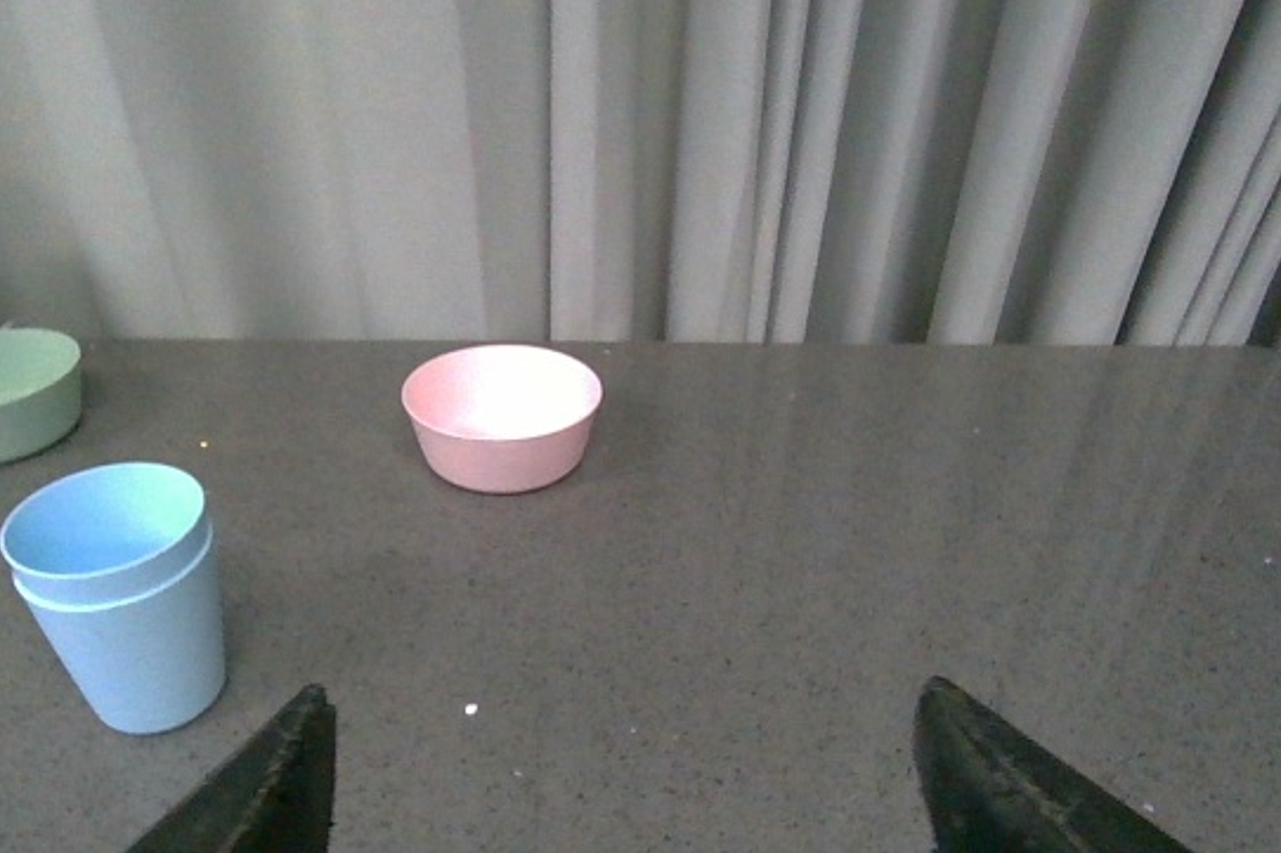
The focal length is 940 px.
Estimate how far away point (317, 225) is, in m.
0.71
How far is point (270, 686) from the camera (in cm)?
42.7
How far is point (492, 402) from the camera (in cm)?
63.3
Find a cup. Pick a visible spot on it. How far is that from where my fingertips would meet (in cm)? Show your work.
Where the fingertips would meet: pixel (618, 707), depth ~ 10.0 cm
Cup: pixel (126, 660), depth ~ 37.6 cm
Ahead = object depth - fingertip depth = 37.6 - 10.0 = 27.6 cm
Right of the fingertips ~ -17.6 cm
Down from the fingertips ~ 4.4 cm
Total distance = sqrt(ahead**2 + right**2 + down**2) = sqrt(27.6**2 + (-17.6)**2 + 4.4**2) = 33.0 cm
